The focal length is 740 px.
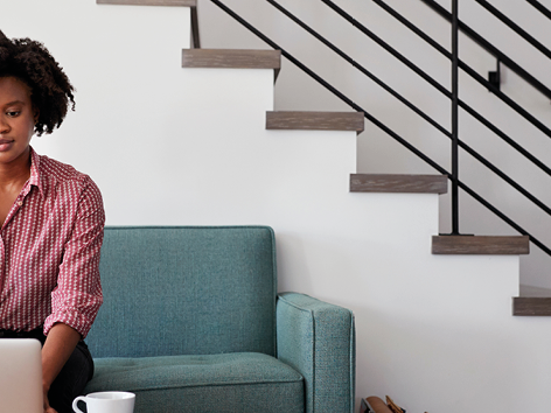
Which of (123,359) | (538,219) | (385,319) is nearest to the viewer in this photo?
(123,359)

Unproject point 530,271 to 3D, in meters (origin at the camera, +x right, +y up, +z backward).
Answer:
(1.16, -0.29, -3.38)

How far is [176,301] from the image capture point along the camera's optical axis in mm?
2222

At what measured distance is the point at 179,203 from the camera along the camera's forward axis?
2.43 metres

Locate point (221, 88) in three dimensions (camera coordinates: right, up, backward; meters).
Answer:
(-0.18, 0.39, -2.44)

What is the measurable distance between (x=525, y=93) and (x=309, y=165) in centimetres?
145

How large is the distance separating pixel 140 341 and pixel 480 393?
111 cm

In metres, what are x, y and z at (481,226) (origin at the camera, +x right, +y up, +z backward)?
(0.93, -0.09, -3.34)

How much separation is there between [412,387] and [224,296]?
71 cm

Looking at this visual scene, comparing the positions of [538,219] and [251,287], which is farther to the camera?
[538,219]

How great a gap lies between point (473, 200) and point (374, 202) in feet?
3.48

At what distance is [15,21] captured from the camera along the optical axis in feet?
8.00

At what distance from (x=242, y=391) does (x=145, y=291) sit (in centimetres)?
56

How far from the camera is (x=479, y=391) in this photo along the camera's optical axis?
2424 millimetres

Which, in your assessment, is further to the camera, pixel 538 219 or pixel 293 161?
pixel 538 219

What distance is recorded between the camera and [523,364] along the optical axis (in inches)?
94.7

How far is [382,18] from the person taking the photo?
11.0 ft

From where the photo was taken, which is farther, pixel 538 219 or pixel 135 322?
pixel 538 219

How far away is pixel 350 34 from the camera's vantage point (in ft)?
10.8

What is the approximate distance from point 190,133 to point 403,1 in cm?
145

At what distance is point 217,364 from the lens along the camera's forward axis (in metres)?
1.88

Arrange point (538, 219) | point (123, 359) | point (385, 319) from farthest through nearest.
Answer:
1. point (538, 219)
2. point (385, 319)
3. point (123, 359)

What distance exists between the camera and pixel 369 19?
3.33 m
